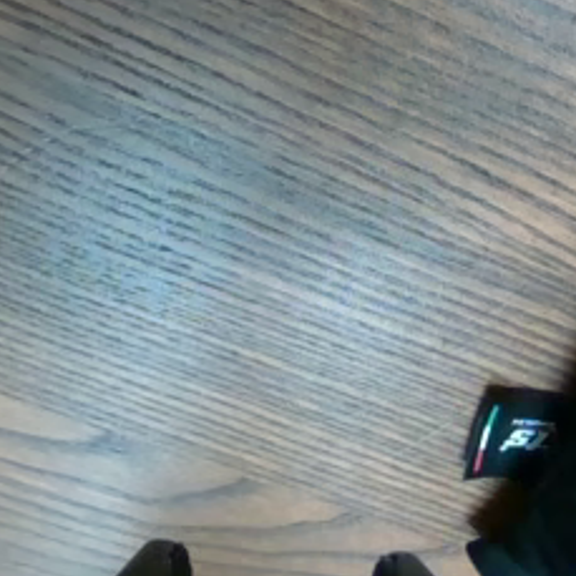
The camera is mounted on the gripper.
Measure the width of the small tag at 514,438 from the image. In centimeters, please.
2.0 centimeters.
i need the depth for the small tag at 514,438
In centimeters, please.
20.1 centimeters.
